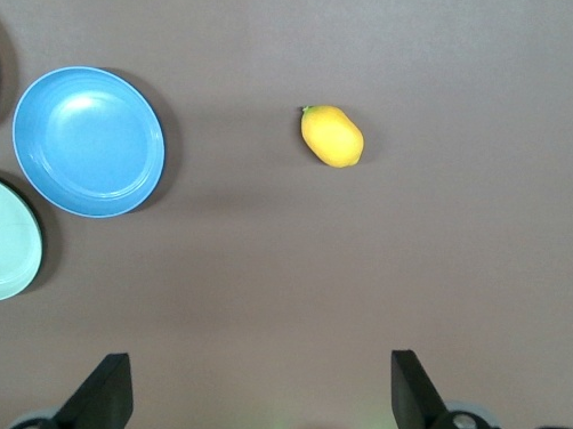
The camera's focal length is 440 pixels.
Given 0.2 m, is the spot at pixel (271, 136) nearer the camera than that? no
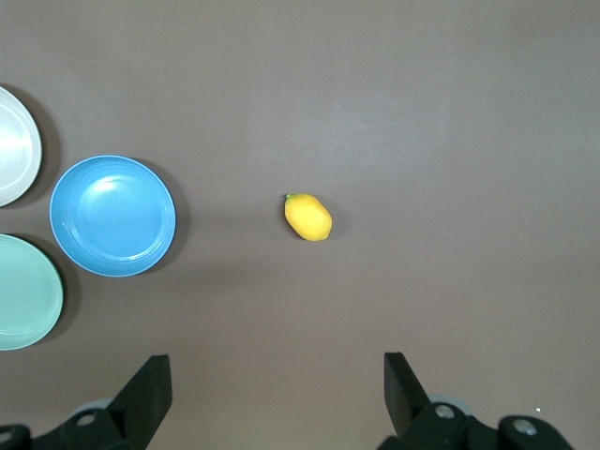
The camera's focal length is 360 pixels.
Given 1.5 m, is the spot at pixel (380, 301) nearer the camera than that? yes
